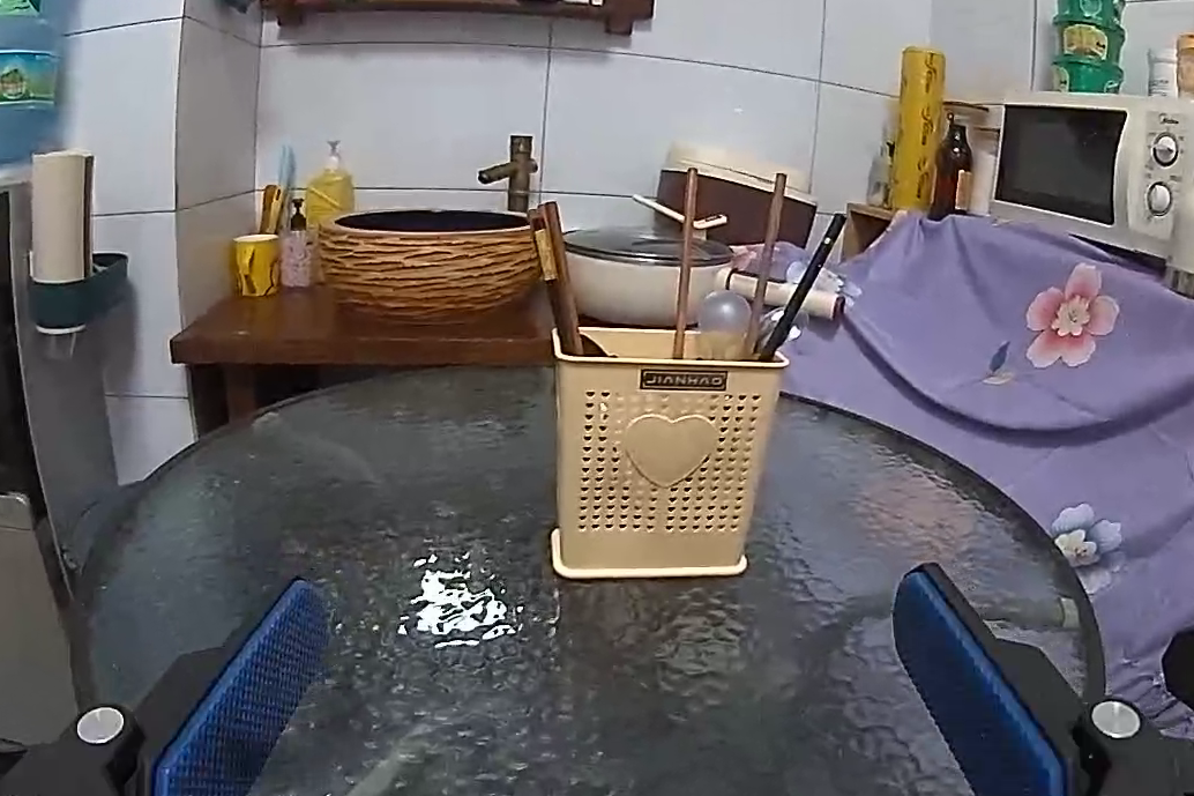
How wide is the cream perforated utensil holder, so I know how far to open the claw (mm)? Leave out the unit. 132
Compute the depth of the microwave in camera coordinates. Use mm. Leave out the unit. 918
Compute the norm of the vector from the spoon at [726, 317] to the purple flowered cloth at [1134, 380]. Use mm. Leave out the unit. 619
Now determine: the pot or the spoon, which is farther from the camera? pot
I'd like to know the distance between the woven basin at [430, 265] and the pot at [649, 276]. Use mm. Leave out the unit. 317
